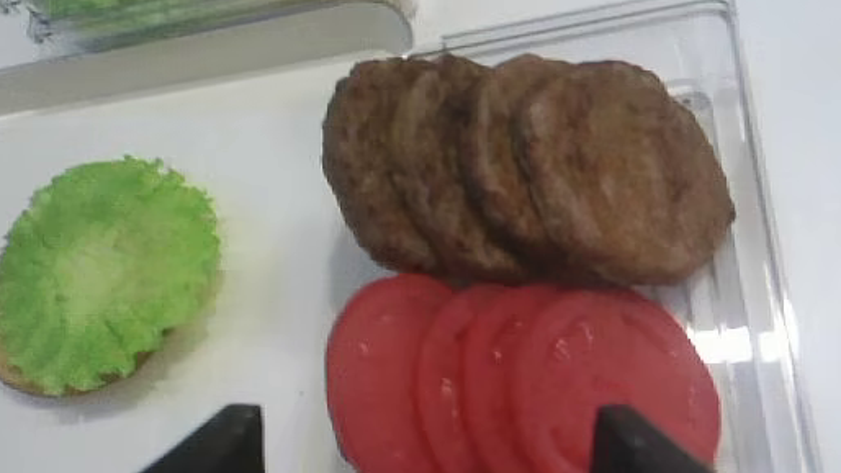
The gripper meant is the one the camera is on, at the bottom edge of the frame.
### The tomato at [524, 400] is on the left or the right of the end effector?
right

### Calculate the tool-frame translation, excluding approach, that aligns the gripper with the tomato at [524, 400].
Right: 1.3 in and down: 2.5 in

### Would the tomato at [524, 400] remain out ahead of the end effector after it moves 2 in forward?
Yes

